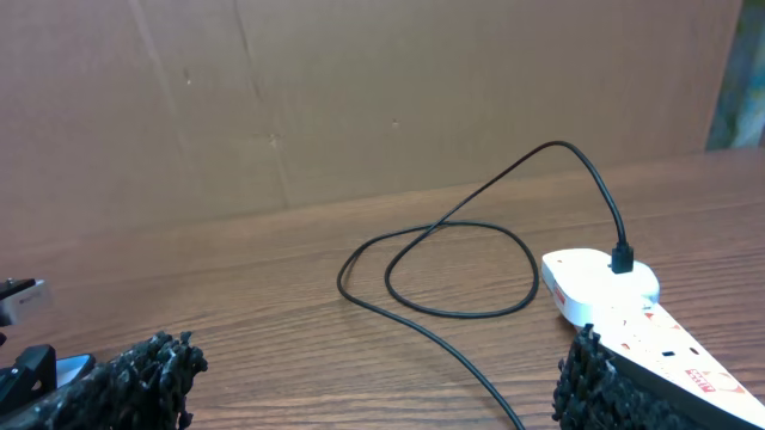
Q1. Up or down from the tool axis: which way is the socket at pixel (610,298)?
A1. down

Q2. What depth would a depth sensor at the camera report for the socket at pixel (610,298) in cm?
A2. 28.1 centimeters

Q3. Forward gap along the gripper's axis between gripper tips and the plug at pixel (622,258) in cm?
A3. 17.5 centimeters

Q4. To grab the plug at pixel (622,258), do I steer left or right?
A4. right

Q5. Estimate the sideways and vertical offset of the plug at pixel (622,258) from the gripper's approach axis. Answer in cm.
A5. right by 17.9 centimeters, down by 7.8 centimeters

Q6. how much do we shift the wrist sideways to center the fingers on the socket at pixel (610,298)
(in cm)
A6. right by 16.7 centimeters

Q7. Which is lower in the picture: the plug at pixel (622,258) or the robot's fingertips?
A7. the robot's fingertips

